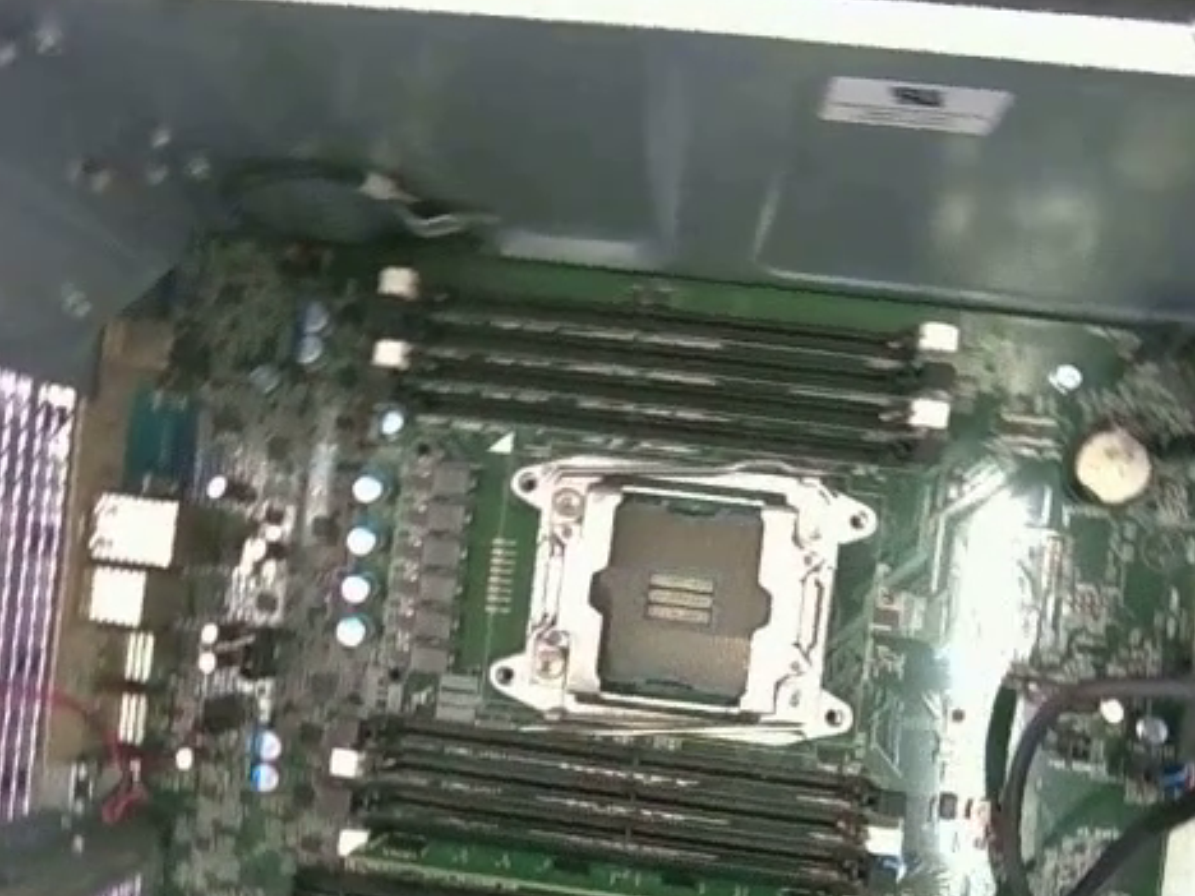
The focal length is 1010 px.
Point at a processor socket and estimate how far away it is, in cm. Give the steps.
Position in the image: (680, 593)
Edges: (535, 581), (829, 617)
Size in pixels = sqrt((829 - 535)^2 + (617 - 581)^2) = 296 px
Real size: about 8.3 cm
Depth = focal length * real size / size in pixels = 1010 * 8.3 / 296 = 28.3 cm
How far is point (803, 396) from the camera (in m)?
0.283
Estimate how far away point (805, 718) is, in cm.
28.2
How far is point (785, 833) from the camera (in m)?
0.283
